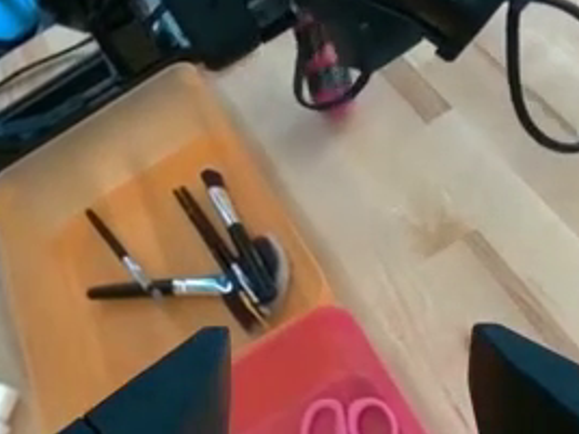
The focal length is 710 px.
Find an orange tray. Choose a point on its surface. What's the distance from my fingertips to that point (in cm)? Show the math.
Where the fingertips would meet: pixel (365, 364), depth ≈ 10.9 cm
Orange tray: pixel (111, 169), depth ≈ 58.6 cm
Forward = object depth − fingertip depth = 58.6 − 10.9 = 47.7 cm
Right of the fingertips ≈ -16.5 cm
Down from the fingertips ≈ -8.1 cm
Distance = √(forward² + right² + down²) = √(47.7² + (-16.5)² + (-8.1)²) = 51.1 cm
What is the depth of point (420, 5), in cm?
32.0
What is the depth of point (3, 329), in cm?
54.6
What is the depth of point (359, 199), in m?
0.496
